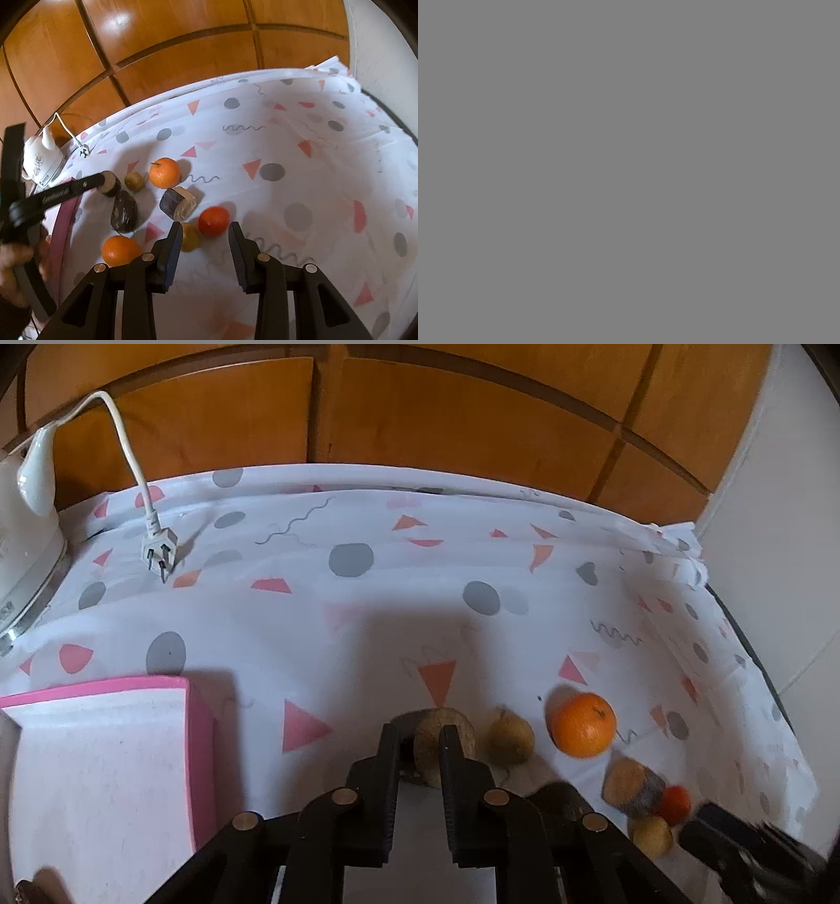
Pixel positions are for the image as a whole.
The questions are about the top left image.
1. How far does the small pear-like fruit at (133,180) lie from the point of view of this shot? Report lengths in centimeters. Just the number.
20.3
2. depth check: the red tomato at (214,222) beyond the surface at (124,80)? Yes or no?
no
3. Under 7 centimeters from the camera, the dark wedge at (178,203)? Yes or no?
no
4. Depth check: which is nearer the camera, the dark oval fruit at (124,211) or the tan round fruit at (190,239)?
tan round fruit
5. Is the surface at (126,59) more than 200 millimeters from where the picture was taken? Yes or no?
yes
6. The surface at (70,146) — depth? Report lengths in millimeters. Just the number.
411
